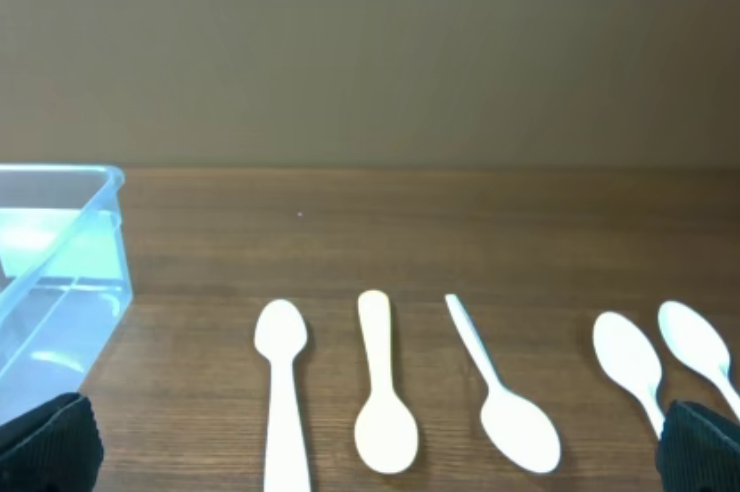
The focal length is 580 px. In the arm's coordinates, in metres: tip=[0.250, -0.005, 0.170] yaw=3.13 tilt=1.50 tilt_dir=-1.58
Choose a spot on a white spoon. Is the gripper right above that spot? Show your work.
White spoon: pixel (516, 423)
Spot straight below the gripper: below the image
Offset right in the image ≈ 0.077 m
Offset up in the image ≈ 0.161 m
Image right, in the arm's axes = (cos(yaw), sin(yaw)) = (cos(3.13), sin(3.13)) = (-1.000, 0.012)
Image up, in the arm's axes = (-sin(yaw), cos(yaw)) = (-0.012, -1.000)
Move = offset right × image right + offset up × image up = 0.077 × (-1.000, 0.012) + 0.161 × (-0.012, -1.000) = (-0.079, -0.160) m
New position = tip + move = (0.250, -0.005) + (-0.079, -0.160) = (0.171, -0.165) m
Distance to move = √((-0.079)² + (-0.160)²) = 0.178 m
Lined up (within 0.02 m)? 0.178 ≥ 0.02, so no
